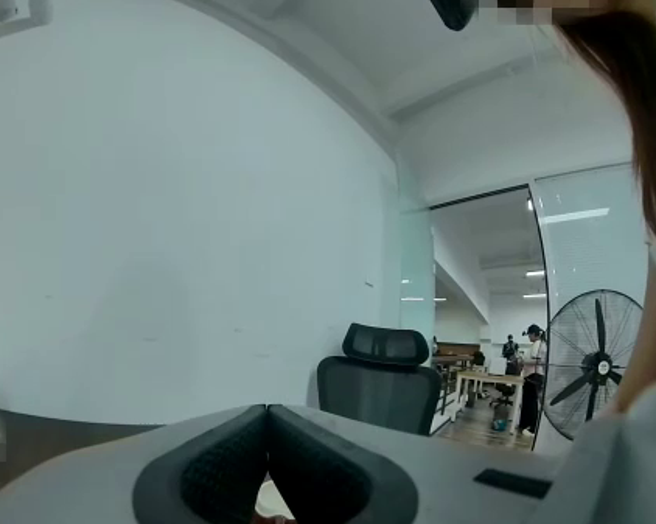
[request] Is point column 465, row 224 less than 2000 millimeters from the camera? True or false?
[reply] False.
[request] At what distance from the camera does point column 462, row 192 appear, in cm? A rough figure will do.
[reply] It's about 226 centimeters away.
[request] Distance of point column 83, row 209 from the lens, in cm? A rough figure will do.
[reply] It's about 43 centimeters away.
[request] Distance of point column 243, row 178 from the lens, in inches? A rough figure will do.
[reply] Roughly 34 inches from the viewpoint.
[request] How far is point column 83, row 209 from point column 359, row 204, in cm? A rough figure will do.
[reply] It comes to 137 centimeters.
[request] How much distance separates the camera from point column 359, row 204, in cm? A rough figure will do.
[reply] Approximately 148 centimeters.
